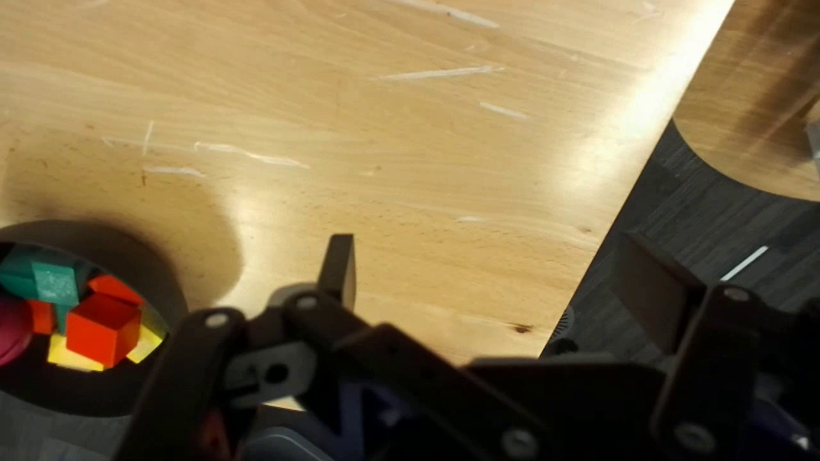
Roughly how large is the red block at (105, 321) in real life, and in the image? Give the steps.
Physical span ≈ 4.5 cm
Endpoints: (88, 357), (116, 299)
Span in pixels = √((116 - 88)² + (357 - 299)²) = 64 px
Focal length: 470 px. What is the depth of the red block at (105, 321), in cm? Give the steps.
Depth = focal length × physical span / span in pixels = 470 × 4.5 / 64 = 33.0 cm
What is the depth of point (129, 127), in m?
0.326
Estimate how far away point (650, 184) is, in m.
1.274
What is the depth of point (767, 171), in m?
0.467
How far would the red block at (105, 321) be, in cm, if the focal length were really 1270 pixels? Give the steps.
Depth = focal length × physical span / span in pixels = 1270 × 4.5 / 64 = 89.3 cm
